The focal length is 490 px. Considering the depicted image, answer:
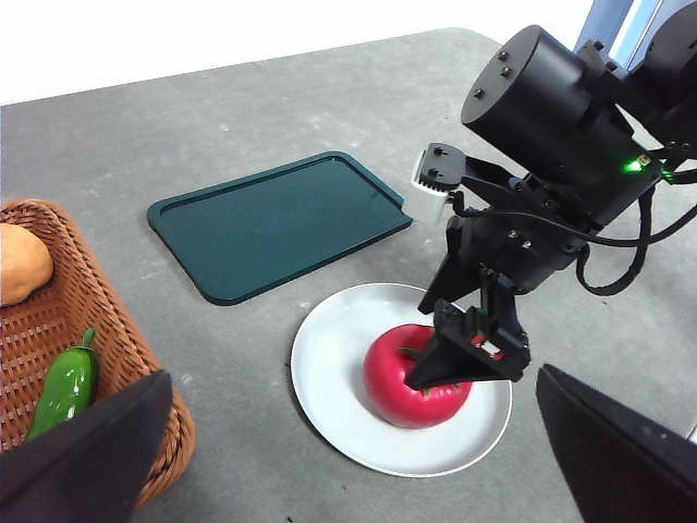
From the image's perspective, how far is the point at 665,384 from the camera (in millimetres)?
476

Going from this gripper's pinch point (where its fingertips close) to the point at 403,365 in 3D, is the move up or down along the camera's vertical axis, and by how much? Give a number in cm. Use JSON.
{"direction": "down", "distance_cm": 5.1}

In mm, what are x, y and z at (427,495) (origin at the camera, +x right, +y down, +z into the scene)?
(52, 172, 366)

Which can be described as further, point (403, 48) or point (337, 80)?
point (403, 48)

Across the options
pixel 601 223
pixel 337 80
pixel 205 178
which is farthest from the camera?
pixel 337 80

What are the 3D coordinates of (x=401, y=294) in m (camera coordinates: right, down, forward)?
(0.044, 0.032, 0.488)

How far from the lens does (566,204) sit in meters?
0.32

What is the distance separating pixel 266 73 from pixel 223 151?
24.8 centimetres

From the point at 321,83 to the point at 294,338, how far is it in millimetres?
526

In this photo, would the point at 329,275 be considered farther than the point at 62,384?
Yes

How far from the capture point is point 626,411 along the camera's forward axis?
0.316 feet

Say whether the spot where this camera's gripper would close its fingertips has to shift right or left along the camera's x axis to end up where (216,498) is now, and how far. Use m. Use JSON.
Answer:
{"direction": "left", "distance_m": 0.097}

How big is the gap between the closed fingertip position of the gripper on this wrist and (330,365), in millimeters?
312

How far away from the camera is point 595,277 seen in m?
0.57

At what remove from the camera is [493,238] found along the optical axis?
34.0 cm

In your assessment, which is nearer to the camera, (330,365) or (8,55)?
(330,365)

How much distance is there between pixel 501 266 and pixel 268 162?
1.267 feet

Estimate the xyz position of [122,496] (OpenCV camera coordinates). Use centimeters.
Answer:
(-4.8, 4.8, 10.2)

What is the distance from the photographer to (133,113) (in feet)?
2.20

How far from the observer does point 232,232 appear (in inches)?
20.81

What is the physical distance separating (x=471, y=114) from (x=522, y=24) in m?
1.22

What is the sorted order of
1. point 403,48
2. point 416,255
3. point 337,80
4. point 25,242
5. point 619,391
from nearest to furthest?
point 25,242, point 619,391, point 416,255, point 337,80, point 403,48

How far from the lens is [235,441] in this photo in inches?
14.63

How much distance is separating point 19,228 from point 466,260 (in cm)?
35.3

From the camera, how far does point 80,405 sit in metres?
0.34

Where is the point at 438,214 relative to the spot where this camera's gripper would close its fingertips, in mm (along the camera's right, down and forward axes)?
(54, -62, 209)

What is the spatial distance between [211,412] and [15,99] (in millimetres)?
539
